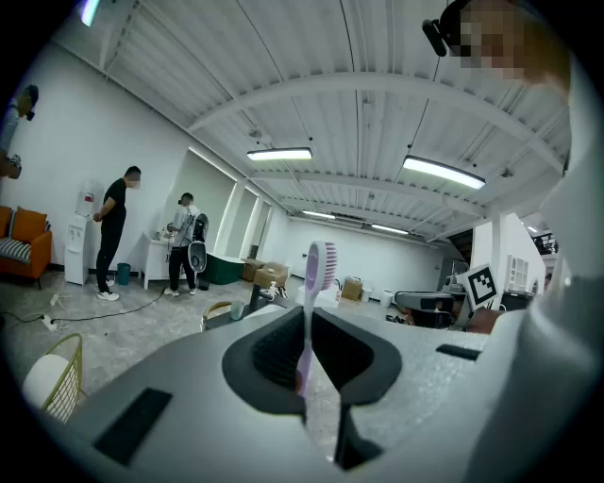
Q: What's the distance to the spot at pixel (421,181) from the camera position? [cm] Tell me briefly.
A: The estimated depth of the spot at pixel (421,181) from the camera is 196.8 cm.
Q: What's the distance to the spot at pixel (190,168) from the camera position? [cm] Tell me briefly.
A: The estimated depth of the spot at pixel (190,168) from the camera is 217.7 cm.
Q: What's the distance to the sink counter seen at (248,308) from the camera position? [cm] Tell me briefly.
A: The estimated depth of the sink counter seen at (248,308) from the camera is 89.5 cm.
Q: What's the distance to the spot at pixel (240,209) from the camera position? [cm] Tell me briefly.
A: The estimated depth of the spot at pixel (240,209) from the camera is 377.1 cm.
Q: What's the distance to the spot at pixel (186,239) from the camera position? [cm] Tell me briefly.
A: The estimated depth of the spot at pixel (186,239) from the camera is 171.6 cm.
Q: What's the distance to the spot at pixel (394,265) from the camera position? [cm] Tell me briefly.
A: The estimated depth of the spot at pixel (394,265) from the camera is 464.6 cm.
